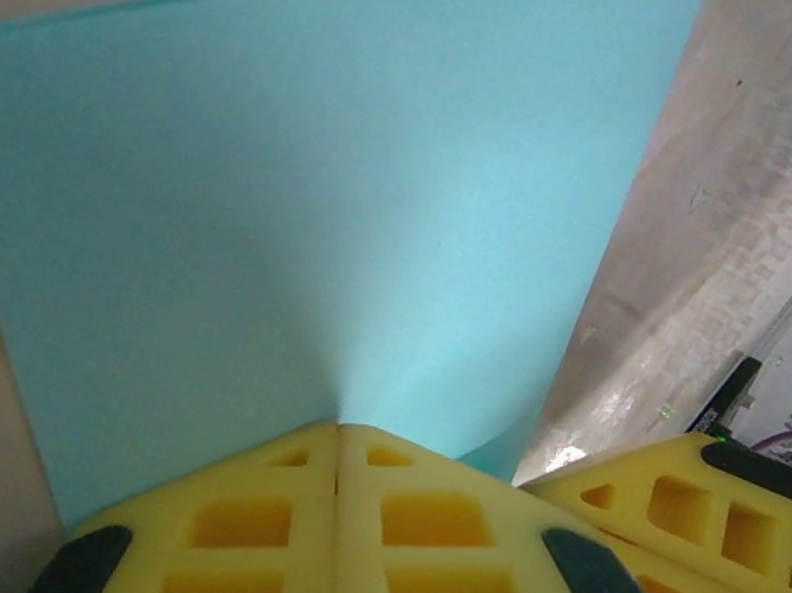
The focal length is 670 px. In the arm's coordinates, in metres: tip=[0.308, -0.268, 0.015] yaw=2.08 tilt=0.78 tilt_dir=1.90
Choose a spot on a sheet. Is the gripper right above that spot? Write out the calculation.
Sheet: pixel (307, 194)
Spot straight below the gripper: (325, 449)
Gap right in the picture ≈ -0.005 m
Gap up in the picture ≈ 0.046 m
Picture right, in the arm's axes = (cos(yaw), sin(yaw)) = (cos(2.08), sin(2.08)) = (-0.487, 0.873)
Picture up, in the arm's axes = (-sin(yaw), cos(yaw)) = (-0.873, -0.487)
Move = gap right × picture right + gap up × picture up = -0.005 × (-0.487, 0.873) + 0.046 × (-0.873, -0.487) = (-0.038, -0.027) m
Goal = tip + move = (0.308, -0.268) + (-0.038, -0.027) = (0.270, -0.295) m
Length of the move = √((-0.038)² + (-0.027)²) = 0.047 m
Lined up (within 0.02 m)? 0.047 ≥ 0.02, so no
